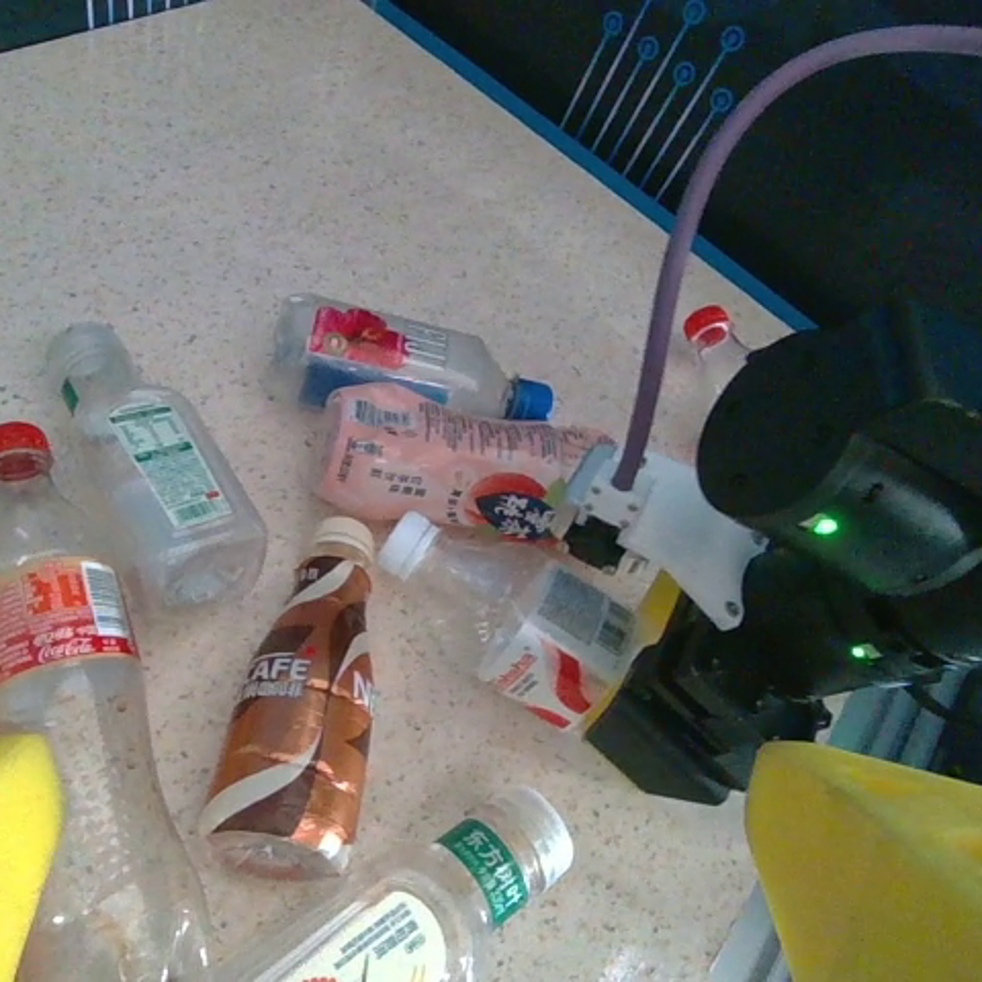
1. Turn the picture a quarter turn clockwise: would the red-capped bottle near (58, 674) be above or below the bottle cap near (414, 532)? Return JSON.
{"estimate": "above"}
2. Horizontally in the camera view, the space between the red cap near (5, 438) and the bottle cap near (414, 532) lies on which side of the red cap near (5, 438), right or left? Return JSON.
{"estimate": "right"}
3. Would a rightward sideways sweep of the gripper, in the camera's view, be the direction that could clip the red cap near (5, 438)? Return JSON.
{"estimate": "no"}
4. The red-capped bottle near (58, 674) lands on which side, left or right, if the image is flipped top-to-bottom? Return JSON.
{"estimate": "left"}
